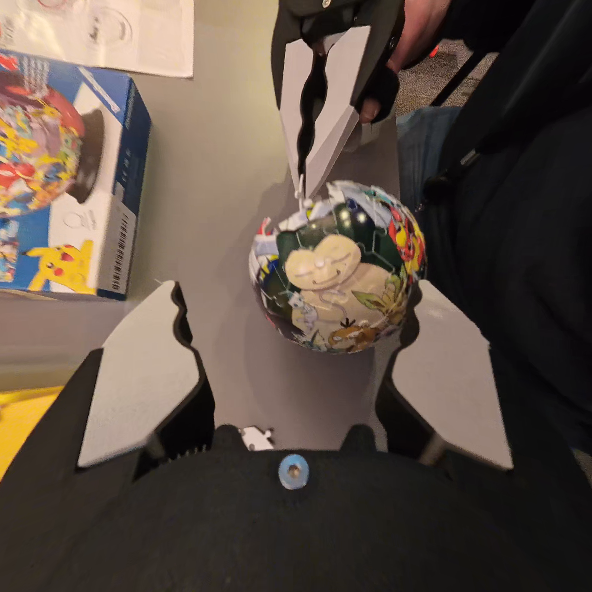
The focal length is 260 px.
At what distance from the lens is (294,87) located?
18.5cm

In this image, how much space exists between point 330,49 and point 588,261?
236mm

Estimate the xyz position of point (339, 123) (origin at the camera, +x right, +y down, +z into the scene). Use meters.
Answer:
(0.029, -0.117, 0.172)

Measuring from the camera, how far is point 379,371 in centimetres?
26.7

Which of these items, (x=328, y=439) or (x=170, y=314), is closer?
(x=170, y=314)

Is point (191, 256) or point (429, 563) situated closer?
point (429, 563)

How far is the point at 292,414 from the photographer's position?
0.249m

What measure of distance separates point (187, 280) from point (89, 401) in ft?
0.645

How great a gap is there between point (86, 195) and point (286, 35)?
0.193 meters

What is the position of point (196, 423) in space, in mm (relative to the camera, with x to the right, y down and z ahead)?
(-28, 35, 71)

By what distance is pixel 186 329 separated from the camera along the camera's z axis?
0.336ft

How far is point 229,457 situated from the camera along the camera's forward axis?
51 mm

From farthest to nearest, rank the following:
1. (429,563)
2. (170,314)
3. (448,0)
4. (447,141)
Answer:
(447,141) → (448,0) → (170,314) → (429,563)

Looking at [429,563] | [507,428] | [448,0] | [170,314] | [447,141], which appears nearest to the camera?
[429,563]

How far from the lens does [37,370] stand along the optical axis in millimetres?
221

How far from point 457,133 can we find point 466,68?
25.59 inches

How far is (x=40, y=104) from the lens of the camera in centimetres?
20.1

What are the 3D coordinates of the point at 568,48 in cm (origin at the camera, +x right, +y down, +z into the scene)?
(18.6, -16.9, 17.3)

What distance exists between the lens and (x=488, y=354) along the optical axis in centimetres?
7.9

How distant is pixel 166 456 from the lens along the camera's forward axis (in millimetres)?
63

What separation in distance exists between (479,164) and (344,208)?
0.204 meters

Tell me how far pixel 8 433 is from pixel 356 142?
37.8 cm

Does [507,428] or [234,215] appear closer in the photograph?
[507,428]
